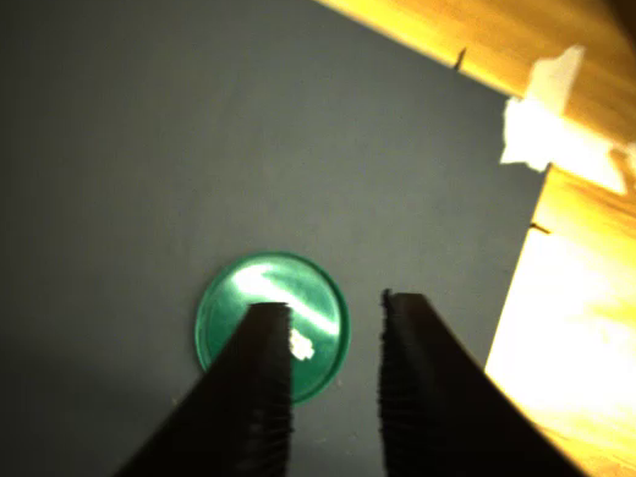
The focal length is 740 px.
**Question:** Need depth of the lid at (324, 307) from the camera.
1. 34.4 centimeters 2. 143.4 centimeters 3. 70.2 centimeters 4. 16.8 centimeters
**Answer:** 1.

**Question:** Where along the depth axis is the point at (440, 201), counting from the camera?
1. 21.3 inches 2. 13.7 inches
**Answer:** 2.

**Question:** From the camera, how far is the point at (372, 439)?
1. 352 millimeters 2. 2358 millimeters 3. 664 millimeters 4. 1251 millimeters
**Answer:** 1.

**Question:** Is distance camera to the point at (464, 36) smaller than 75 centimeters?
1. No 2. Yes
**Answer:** 2.

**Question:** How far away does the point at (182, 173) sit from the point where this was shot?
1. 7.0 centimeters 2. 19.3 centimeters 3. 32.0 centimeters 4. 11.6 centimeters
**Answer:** 3.

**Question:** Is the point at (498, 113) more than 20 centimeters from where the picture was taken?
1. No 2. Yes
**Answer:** 2.

